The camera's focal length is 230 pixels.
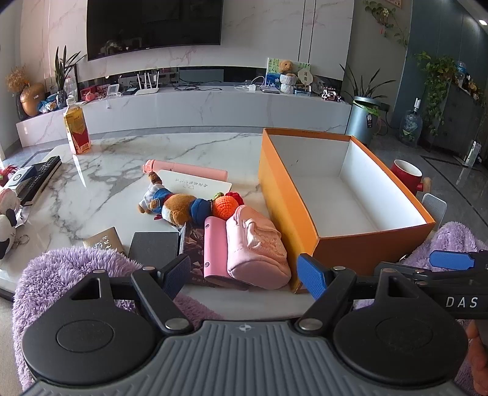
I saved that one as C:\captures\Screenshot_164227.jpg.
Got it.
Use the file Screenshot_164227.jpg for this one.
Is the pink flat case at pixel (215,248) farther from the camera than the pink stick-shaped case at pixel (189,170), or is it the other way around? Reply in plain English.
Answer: Comparing the pink stick-shaped case at pixel (189,170) and the pink flat case at pixel (215,248), the more distant object is the pink stick-shaped case.
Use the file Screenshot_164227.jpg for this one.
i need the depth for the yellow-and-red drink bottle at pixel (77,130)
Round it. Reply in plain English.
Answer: Looking through the camera, the yellow-and-red drink bottle at pixel (77,130) is about 52cm away.
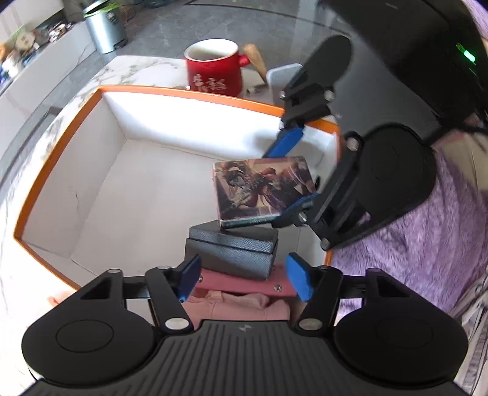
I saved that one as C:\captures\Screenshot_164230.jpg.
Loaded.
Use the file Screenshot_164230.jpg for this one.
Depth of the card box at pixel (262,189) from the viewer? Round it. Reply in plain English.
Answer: The card box at pixel (262,189) sits 16cm from the camera.
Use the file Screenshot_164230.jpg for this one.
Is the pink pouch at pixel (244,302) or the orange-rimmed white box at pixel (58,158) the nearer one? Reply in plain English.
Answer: Depth-wise, of the pink pouch at pixel (244,302) and the orange-rimmed white box at pixel (58,158), the nearer is the pink pouch.
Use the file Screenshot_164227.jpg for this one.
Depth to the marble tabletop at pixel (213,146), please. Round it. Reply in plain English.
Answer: The camera sees the marble tabletop at pixel (213,146) at a depth of 61cm.
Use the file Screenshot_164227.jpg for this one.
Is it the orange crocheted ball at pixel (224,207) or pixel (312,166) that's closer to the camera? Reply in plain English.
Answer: Checking the orange crocheted ball at pixel (224,207) against pixel (312,166), the one with less depth is the orange crocheted ball at pixel (224,207).
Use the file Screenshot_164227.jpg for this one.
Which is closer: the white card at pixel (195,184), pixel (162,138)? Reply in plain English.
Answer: Comparing the white card at pixel (195,184) and pixel (162,138), the smaller distance from the camera belongs to the white card at pixel (195,184).
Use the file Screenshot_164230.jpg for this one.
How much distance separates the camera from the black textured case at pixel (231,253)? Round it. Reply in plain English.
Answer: The black textured case at pixel (231,253) is at a depth of 15cm.
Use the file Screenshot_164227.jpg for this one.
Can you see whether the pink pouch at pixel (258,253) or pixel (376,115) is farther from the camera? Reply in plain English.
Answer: Comparing how far the pink pouch at pixel (258,253) and pixel (376,115) are from the camera, the farther is pixel (376,115).
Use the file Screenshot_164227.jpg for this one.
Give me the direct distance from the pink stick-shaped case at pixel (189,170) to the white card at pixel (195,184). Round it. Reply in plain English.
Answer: The Euclidean distance from the pink stick-shaped case at pixel (189,170) to the white card at pixel (195,184) measures 5cm.
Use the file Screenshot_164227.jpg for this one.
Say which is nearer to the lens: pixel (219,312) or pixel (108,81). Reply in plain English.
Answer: Of pixel (219,312) and pixel (108,81), the camera is closer to pixel (219,312).
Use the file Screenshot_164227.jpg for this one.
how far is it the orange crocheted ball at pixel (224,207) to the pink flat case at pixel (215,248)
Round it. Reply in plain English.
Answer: The direct distance between the orange crocheted ball at pixel (224,207) and the pink flat case at pixel (215,248) works out to 7cm.
